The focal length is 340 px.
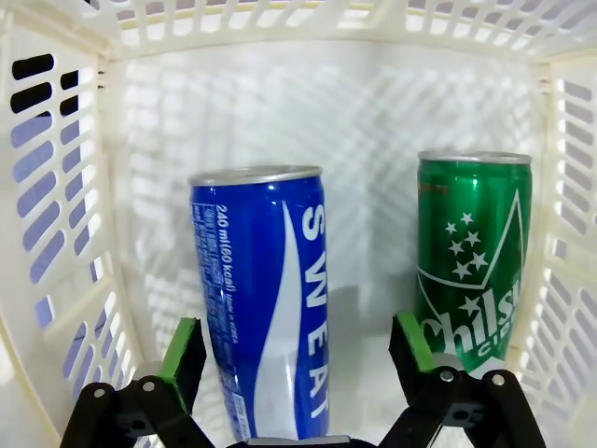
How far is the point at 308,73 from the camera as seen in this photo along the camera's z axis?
14.1 centimetres

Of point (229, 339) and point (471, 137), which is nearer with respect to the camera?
point (229, 339)

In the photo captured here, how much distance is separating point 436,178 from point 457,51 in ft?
0.258

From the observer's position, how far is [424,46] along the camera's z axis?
0.457 feet

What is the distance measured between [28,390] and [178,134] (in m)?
0.122

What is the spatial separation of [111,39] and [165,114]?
44mm

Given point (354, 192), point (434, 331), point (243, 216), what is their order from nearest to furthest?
1. point (243, 216)
2. point (434, 331)
3. point (354, 192)

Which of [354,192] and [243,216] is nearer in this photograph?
[243,216]

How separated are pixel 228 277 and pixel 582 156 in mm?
178

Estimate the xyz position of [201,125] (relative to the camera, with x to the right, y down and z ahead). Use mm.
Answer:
(-43, -47, 144)

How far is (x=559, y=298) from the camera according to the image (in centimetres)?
14.7

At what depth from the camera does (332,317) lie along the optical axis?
0.173m

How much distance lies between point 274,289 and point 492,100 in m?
0.144

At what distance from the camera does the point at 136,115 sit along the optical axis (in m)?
0.140

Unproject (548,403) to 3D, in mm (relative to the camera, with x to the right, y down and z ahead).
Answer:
(147, 102, 140)

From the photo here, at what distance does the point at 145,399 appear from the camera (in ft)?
0.282

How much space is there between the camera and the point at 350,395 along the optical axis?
0.617 feet

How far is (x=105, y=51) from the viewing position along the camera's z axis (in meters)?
0.122

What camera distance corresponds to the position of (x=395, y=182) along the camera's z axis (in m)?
0.156

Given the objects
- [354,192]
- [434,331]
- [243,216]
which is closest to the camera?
[243,216]

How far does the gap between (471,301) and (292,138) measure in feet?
0.340

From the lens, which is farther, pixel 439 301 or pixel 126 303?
pixel 126 303

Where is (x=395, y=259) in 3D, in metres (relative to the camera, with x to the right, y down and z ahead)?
(0.049, 0.015, 0.166)
